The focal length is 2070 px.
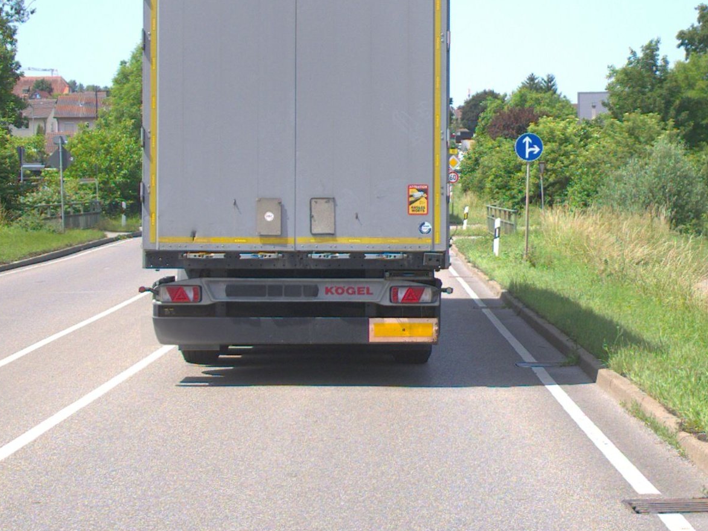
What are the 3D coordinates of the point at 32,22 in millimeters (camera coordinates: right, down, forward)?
(-11897, -8961, 76624)

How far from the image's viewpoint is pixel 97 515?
10.5m

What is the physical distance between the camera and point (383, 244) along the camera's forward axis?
16555mm

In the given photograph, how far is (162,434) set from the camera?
46.3ft

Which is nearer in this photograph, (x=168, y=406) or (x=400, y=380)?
(x=168, y=406)

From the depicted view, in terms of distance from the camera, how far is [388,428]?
14489mm

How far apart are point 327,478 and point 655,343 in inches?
329

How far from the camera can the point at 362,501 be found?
1083cm

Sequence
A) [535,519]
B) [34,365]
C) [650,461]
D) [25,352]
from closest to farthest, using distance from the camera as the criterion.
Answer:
[535,519] < [650,461] < [34,365] < [25,352]

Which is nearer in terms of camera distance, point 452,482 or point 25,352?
point 452,482

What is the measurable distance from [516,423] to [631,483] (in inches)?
131

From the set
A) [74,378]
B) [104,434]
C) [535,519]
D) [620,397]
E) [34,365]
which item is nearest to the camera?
[535,519]

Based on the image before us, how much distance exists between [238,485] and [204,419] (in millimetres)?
3775

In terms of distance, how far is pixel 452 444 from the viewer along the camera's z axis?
44.5 ft

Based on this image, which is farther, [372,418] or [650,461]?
[372,418]

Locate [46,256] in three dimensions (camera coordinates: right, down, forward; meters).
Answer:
(-7.27, -0.21, 49.07)

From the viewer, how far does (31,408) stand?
15841mm

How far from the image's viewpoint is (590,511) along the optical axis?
10.5 meters

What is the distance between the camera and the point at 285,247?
1658 centimetres

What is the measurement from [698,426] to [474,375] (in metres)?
5.82

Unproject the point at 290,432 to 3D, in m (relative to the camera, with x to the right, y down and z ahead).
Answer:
(-0.44, 1.13, 14.14)

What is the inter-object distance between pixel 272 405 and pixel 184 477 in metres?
4.26

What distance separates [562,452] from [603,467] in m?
0.85
